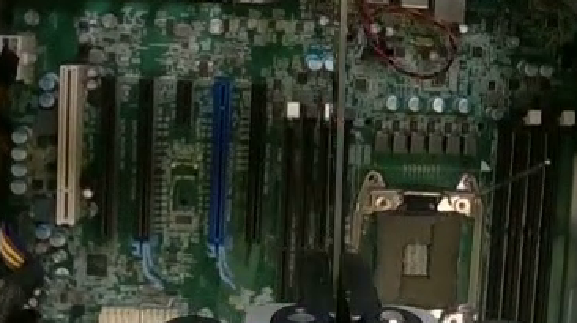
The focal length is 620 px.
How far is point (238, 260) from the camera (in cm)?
35.6
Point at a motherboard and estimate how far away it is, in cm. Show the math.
Pixel: (175, 136)
Opposite edges: (8, 185), (494, 160)
Apparent size = sqrt((494 - 8)**2 + (185 - 160)**2) = 487 px
Real size ~ 27.6 cm
Depth = focal length * real size / apparent size = 620 * 27.6 / 487 = 35.1 cm
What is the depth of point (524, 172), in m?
0.36
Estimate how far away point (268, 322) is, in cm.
11.1
